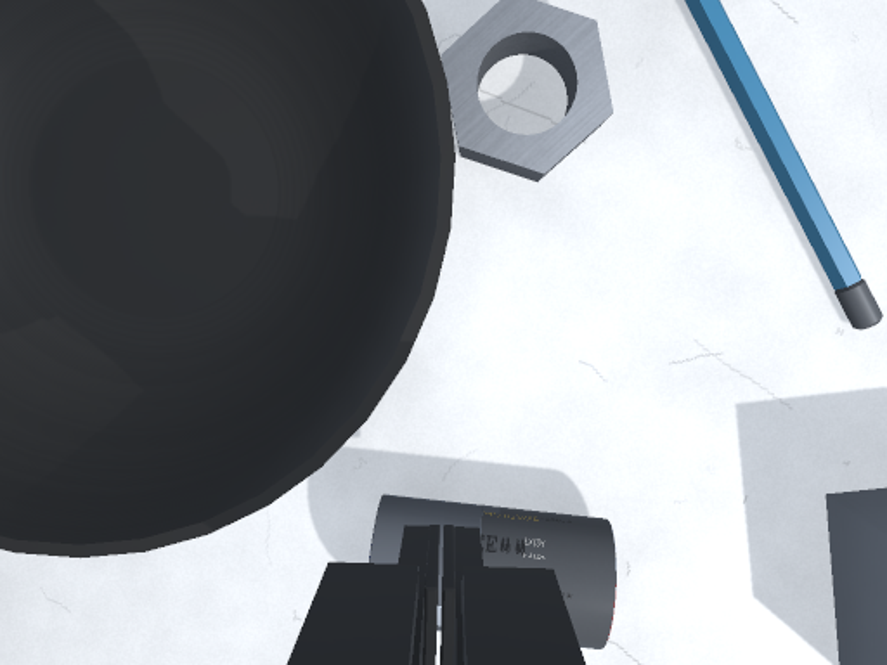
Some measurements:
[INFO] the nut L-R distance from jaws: Right 2.6 cm.
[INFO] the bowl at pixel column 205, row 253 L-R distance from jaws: Left 6.5 cm.
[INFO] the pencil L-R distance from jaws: Right 8.9 cm.
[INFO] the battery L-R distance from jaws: Right 2.0 cm.
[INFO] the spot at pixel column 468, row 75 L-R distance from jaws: Right 0.6 cm.
